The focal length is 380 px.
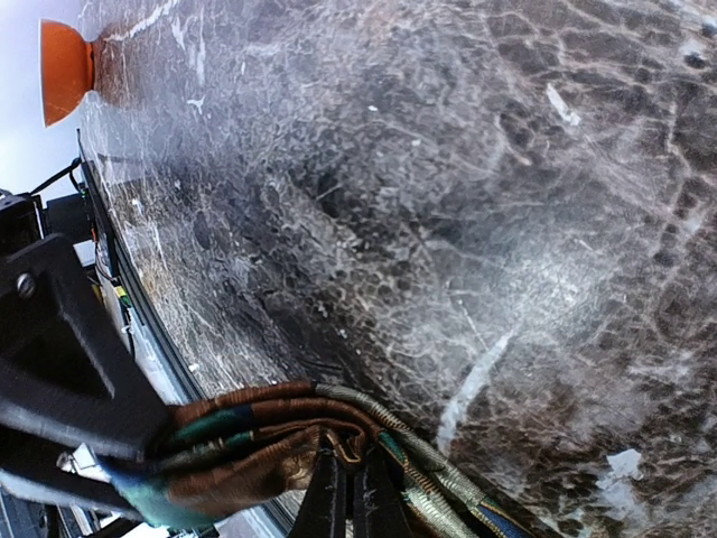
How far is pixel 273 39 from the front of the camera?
82mm

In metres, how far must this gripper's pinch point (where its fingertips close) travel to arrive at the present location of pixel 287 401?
0.024

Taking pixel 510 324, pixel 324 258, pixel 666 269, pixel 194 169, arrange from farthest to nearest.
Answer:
pixel 194 169, pixel 324 258, pixel 510 324, pixel 666 269

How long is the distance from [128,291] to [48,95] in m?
0.215

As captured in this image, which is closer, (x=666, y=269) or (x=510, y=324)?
(x=666, y=269)

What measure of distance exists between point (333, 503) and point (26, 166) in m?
0.747

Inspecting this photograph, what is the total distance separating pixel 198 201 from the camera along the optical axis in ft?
0.465

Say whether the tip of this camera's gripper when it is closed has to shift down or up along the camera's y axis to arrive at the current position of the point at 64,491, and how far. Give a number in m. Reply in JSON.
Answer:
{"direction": "down", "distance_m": 0.017}

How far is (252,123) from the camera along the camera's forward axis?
0.098 metres

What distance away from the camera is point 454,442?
7.6 centimetres

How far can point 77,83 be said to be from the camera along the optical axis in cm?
28.4

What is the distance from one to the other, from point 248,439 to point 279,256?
1.98 inches

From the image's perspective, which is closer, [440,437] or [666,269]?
[666,269]

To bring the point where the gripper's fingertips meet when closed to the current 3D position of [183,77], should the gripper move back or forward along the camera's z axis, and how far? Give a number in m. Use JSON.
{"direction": "forward", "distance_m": 0.033}

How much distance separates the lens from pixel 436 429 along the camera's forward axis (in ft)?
0.259

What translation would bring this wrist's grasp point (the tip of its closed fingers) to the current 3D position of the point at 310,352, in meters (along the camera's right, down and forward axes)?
(-0.011, -0.028, 0.016)

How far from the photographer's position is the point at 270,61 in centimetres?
8.5

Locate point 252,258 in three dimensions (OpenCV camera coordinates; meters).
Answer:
(-0.030, -0.004, 0.119)

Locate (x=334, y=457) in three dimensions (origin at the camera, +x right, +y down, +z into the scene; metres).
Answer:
(-0.003, 0.045, 0.085)

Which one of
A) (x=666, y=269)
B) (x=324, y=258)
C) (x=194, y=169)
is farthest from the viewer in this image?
(x=194, y=169)

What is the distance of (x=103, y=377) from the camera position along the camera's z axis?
0.266ft

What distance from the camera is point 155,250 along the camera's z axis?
8.69 inches

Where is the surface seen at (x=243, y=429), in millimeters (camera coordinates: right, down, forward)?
(-27, 41, 90)

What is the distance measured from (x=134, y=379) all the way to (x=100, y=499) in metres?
0.048

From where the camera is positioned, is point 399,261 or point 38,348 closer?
point 399,261

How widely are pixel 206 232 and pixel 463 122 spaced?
0.115 m

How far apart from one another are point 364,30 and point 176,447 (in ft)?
0.328
